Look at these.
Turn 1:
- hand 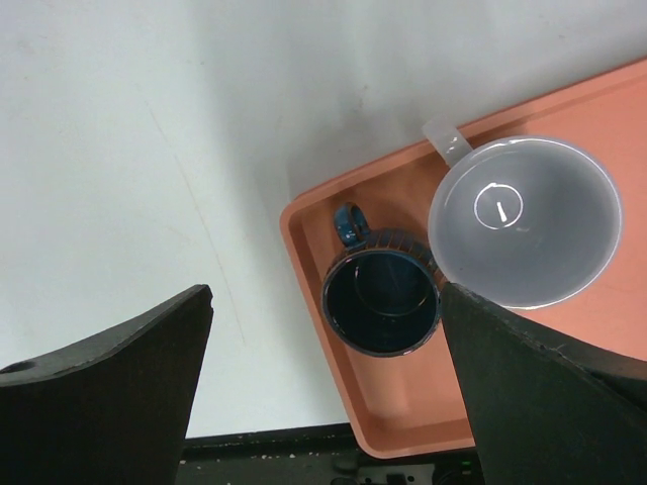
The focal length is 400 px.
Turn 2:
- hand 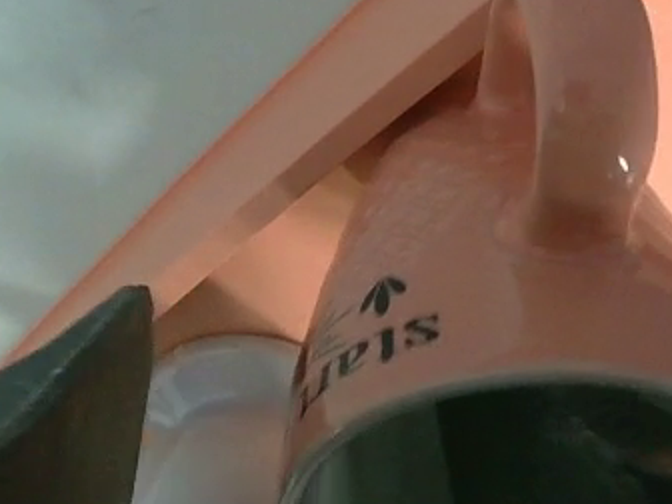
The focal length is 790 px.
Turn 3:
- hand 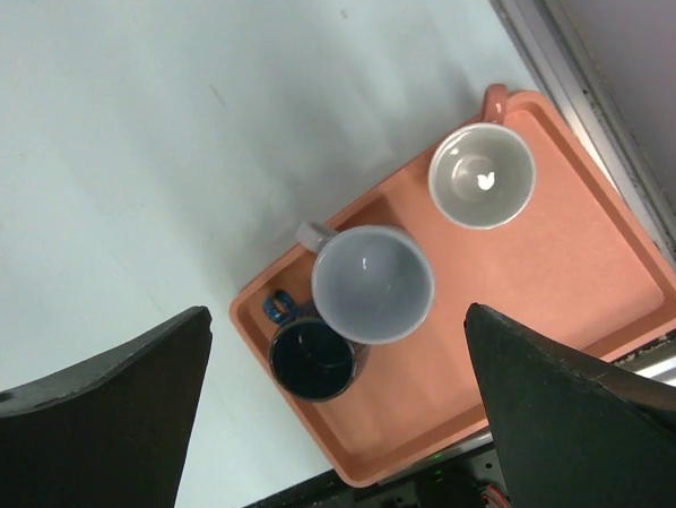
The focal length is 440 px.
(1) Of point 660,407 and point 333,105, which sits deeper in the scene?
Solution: Point 333,105.
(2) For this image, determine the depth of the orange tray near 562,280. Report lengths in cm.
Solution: 37.5 centimeters.
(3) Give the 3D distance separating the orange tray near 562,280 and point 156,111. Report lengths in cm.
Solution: 41.1 centimeters.
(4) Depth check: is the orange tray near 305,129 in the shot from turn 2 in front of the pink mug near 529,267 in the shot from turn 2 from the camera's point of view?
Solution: No.
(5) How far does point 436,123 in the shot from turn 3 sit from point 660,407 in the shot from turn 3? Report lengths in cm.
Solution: 35.7 centimeters.
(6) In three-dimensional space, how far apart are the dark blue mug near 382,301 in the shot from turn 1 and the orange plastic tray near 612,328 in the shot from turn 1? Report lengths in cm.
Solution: 16.8 centimeters.
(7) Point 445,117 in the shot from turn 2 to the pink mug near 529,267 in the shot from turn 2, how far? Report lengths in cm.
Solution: 4.9 centimeters.
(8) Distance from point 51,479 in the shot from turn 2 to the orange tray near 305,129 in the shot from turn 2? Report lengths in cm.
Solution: 8.9 centimeters.
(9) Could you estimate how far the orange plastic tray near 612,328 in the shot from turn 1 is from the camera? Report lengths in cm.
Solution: 28.6 centimeters.
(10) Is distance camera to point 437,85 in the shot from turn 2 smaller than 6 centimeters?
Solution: No.
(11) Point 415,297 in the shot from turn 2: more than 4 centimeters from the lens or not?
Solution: Yes.
